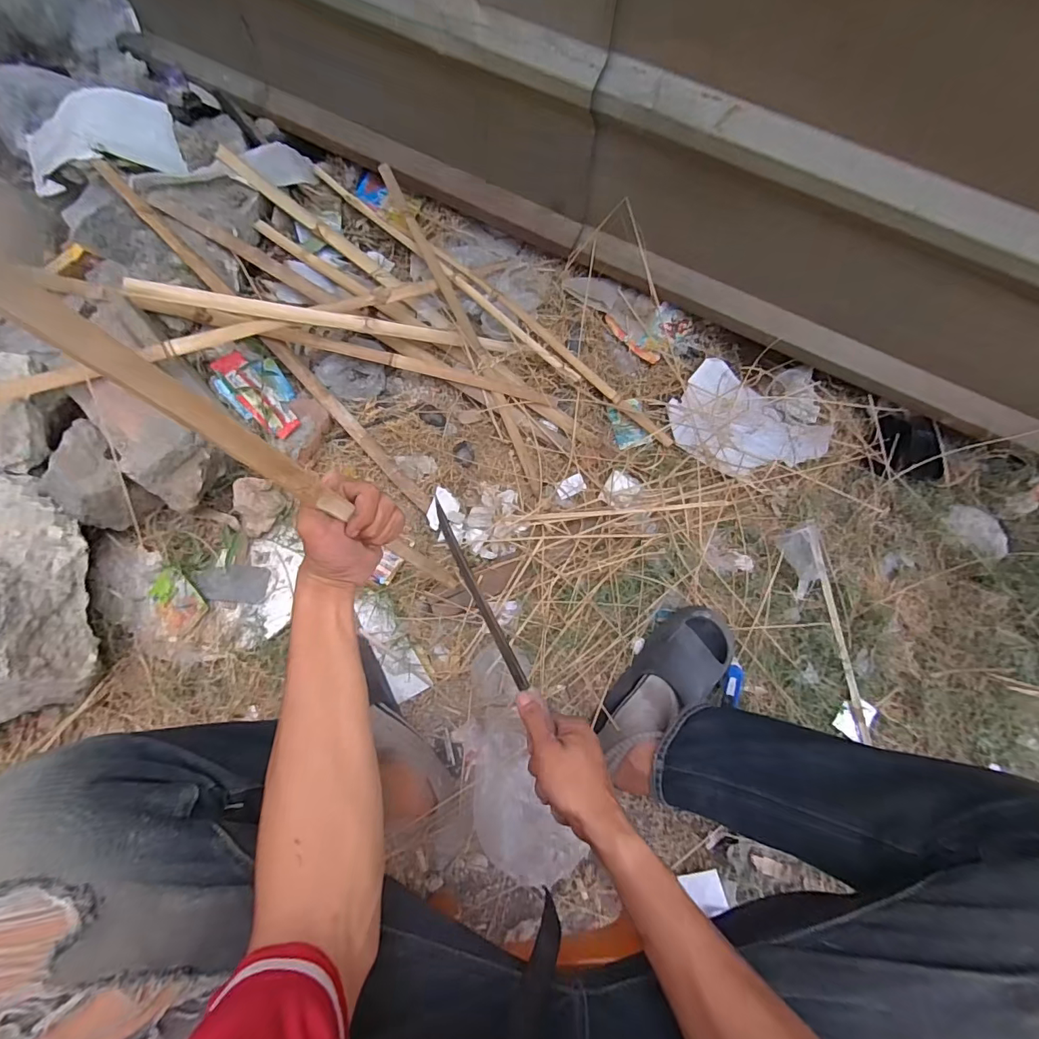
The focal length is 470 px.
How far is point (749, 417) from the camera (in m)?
0.86
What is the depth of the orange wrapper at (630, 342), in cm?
93.1
